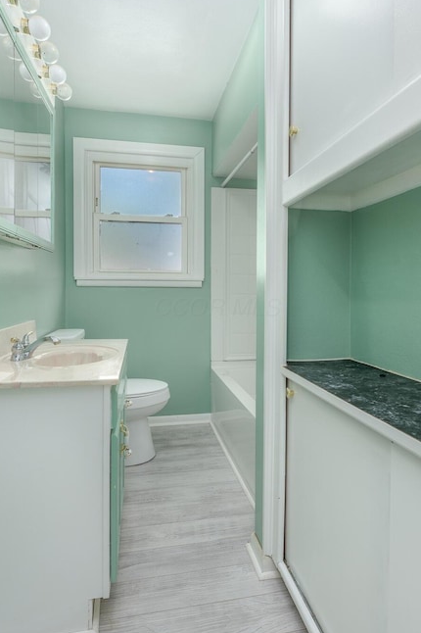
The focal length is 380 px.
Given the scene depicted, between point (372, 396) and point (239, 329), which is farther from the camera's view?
point (239, 329)

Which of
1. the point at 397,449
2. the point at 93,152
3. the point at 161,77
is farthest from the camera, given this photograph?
the point at 93,152

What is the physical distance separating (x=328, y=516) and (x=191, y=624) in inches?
24.7

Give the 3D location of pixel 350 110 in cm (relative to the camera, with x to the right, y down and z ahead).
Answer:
(37, -54, 96)

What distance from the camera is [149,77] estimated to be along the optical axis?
2.44 metres

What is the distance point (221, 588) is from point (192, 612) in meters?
0.15

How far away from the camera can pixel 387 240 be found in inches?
50.5

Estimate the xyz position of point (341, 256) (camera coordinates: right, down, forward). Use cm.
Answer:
(53, -25, 150)

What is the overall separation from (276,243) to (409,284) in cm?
47

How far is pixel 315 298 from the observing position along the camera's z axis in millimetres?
1476

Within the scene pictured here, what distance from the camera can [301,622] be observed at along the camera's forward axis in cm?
128

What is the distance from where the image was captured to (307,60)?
123cm

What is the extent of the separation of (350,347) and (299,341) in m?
0.23

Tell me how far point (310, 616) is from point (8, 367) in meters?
1.29

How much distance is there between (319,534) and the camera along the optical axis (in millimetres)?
1168

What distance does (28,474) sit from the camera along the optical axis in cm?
121

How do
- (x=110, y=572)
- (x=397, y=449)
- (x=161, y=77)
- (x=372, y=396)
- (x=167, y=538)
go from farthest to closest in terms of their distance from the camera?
(x=161, y=77) → (x=167, y=538) → (x=110, y=572) → (x=372, y=396) → (x=397, y=449)

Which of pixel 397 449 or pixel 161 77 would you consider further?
pixel 161 77

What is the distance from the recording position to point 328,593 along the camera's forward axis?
1108mm

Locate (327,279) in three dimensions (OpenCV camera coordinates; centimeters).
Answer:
(47, -15, 149)

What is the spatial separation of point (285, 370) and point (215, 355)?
6.02 ft

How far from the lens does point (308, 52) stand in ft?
4.00
